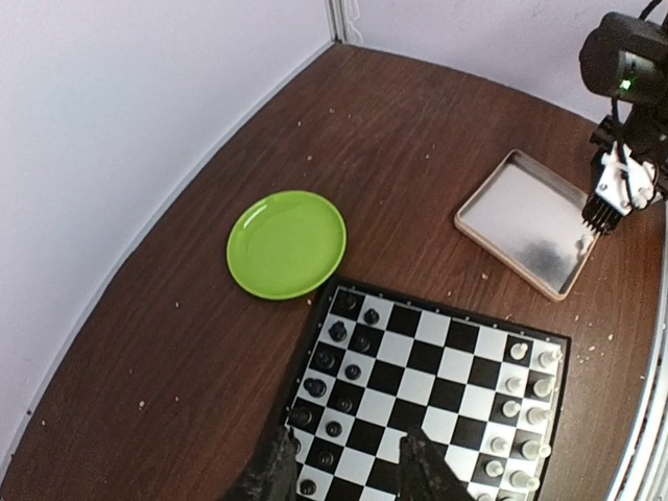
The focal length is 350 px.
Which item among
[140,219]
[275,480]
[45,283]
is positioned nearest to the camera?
[275,480]

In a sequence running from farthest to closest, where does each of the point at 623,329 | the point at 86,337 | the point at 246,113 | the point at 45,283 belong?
the point at 246,113 → the point at 86,337 → the point at 45,283 → the point at 623,329

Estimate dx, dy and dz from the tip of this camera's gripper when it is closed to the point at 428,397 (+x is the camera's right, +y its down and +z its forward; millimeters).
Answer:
(82, 80, 228)

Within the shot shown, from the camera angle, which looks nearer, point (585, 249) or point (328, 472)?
point (328, 472)

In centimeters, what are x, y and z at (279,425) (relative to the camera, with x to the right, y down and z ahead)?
(-6.5, 16.6, 32.7)

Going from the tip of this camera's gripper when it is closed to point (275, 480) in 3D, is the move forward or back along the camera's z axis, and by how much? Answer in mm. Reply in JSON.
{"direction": "back", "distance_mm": 25}

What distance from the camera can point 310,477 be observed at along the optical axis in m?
0.298

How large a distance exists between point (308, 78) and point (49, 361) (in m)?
0.674

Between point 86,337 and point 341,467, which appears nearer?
point 341,467

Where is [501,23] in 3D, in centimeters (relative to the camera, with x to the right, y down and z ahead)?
(28.8, -43.4, 49.7)

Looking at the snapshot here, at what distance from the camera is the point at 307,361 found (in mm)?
360

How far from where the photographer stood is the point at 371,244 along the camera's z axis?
426 mm

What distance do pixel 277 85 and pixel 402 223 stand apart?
401 millimetres

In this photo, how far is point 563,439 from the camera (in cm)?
29.1

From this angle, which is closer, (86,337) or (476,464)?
(476,464)

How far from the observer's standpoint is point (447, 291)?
0.386 meters

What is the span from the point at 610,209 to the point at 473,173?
232 millimetres

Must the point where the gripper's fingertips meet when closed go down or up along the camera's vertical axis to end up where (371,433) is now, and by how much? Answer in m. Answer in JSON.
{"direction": "down", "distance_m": 0.113}

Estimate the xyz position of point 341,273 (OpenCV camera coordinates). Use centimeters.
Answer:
(-0.2, 1.5, 41.3)

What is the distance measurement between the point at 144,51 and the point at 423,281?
478mm

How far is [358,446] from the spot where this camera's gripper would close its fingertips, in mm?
249

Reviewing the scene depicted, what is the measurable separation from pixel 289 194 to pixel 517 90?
45.4 cm

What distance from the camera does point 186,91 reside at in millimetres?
464

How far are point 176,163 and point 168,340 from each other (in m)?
0.286

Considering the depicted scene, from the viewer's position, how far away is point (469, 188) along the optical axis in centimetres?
44.7

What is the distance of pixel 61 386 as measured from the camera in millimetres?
385

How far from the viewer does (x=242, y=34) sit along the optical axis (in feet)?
1.634
